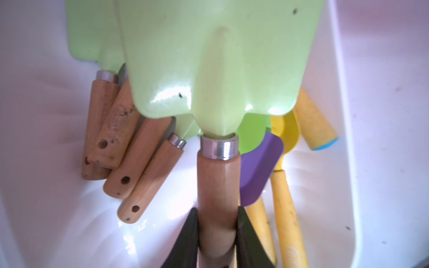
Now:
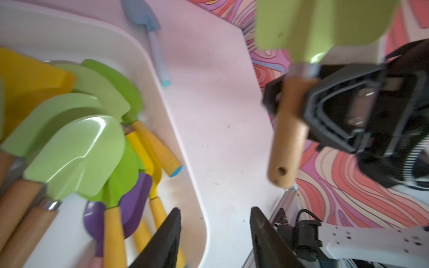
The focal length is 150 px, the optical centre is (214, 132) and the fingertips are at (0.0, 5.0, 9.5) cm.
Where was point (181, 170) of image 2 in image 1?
[334, 145]
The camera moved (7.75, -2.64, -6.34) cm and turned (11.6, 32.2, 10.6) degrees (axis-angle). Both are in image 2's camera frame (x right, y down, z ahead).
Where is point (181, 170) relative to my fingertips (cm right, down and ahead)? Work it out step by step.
Match in image 1: (334, 145)
Lens distortion: small
Corrected for the turn = (334, 145) rotated by (-11.6, -32.2, -10.6) degrees = (235, 159)
Parallax in x = 235 - 181 = 54 px
Pixels from centre = 235 - 214 = 21 px
Depth = (focal length × move right - pixels from centre × move ahead) / parallax = (150 × 7.75 - 21 × (-6.34)) / 54 = (1162.5 - (-133.14)) / 54 = 1295.64 / 54 = 24.0 cm
Right of the camera ≈ -5.2 cm
Down from the camera ≈ 5.8 cm
From the fingertips = (right, down, depth) - fingertips = (-5.2, 5.8, 24.0) - (0.0, 5.0, 9.5) = (-5.2, 0.8, 14.5) cm
Between the fingers? no
